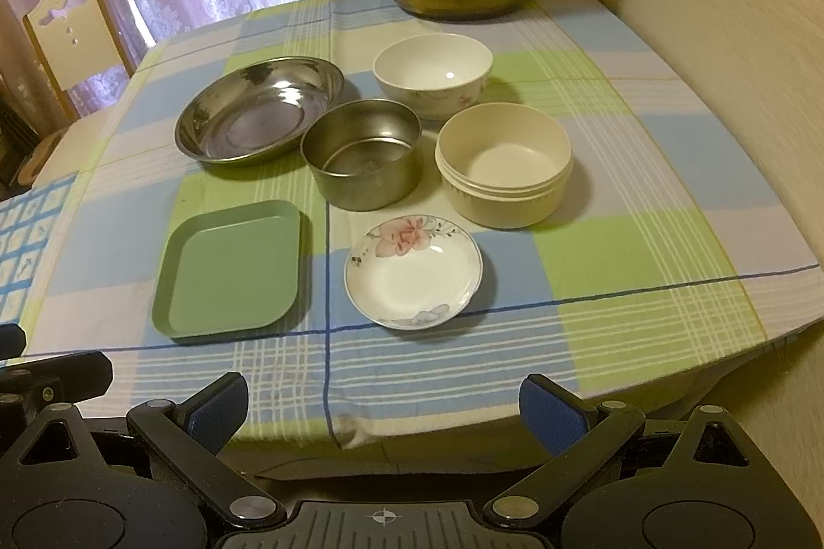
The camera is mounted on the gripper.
To bring the steel bowl near (256, 112) to the middle of the view, should the image content be dragged left or right?
right
Should a person facing the camera turn right to look at the steel bowl near (256, 112)?
yes
